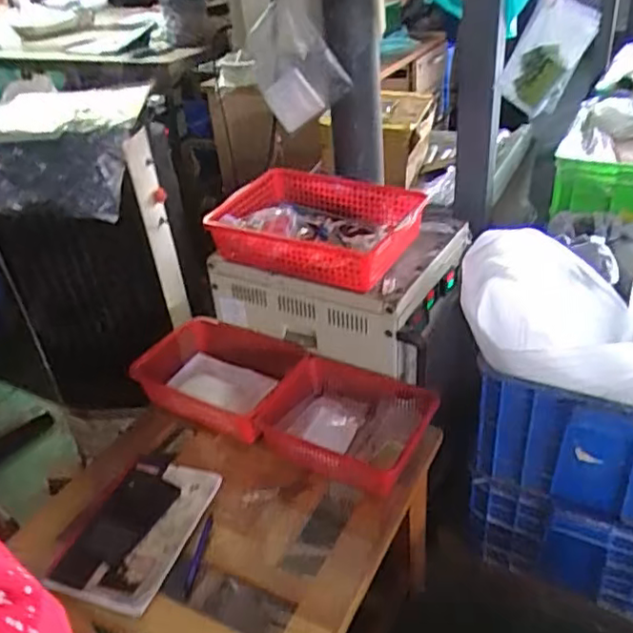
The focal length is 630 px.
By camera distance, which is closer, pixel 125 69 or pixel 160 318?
pixel 160 318

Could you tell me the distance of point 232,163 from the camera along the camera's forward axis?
2365mm

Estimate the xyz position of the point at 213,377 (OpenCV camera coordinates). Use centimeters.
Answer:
(-20.7, 12.1, 125.5)

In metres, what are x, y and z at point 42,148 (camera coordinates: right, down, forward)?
(-0.485, -0.298, 1.107)

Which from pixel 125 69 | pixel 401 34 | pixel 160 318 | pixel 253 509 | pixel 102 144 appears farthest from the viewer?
pixel 401 34

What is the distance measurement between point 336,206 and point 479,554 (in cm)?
74.5

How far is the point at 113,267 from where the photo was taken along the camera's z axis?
1311 millimetres

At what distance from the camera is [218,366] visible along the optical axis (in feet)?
4.194

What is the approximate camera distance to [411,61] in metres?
2.234

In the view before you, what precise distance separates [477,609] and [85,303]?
3.352 feet

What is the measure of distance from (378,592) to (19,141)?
3.593ft

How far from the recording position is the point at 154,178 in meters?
1.253

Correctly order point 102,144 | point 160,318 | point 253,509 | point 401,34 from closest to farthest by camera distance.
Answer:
point 253,509 → point 102,144 → point 160,318 → point 401,34

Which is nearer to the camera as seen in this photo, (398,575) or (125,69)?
(398,575)

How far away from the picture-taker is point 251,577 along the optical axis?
0.922 metres

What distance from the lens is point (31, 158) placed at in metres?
1.115

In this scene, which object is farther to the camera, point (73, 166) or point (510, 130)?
point (510, 130)

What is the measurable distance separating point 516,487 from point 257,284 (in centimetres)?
58.7

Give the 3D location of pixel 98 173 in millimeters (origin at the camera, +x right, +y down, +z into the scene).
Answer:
(-387, -253, 1111)

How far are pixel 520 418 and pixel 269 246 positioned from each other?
1.686 ft

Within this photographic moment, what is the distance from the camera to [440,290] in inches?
48.68

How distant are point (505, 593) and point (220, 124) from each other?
70.04 inches

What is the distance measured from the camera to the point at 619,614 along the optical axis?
1.119 m
